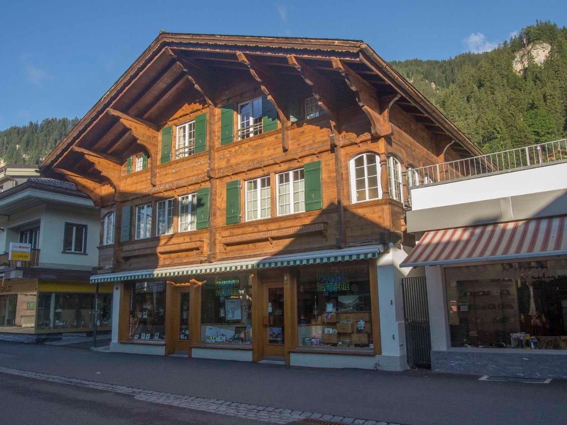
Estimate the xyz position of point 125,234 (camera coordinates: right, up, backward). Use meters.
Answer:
(-6.48, -0.90, -20.06)

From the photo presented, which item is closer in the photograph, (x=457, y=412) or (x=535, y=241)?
(x=457, y=412)

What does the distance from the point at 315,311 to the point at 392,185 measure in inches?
165

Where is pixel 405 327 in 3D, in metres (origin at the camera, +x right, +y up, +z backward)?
(3.17, -2.99, -12.70)

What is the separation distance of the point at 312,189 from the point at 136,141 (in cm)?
943

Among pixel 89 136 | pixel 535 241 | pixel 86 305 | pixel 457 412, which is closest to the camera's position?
pixel 457 412

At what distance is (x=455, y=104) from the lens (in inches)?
2783

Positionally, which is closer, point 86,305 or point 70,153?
point 70,153

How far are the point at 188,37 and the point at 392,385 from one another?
12.0 m

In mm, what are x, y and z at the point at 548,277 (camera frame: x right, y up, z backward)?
(6132, -1515, -11336)

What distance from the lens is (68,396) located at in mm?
10047

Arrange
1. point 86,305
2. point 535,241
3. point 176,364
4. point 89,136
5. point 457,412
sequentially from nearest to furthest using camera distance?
point 457,412, point 535,241, point 176,364, point 89,136, point 86,305

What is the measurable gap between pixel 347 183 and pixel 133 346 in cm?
1104

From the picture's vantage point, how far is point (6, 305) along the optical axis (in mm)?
28000

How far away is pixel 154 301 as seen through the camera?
62.2ft

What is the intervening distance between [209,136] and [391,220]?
25.4ft

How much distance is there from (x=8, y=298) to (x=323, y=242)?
72.8 ft

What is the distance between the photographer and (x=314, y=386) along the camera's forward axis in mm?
10438

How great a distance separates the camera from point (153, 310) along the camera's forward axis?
18.9m

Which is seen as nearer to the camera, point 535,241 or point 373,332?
point 535,241

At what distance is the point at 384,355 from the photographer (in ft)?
40.4

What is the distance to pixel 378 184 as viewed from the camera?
1344 cm

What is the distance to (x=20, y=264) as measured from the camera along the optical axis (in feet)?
85.0
